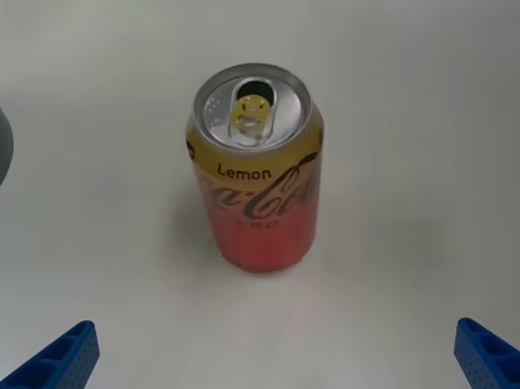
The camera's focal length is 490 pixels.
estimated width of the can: 6 centimetres.
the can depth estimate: 21 centimetres.
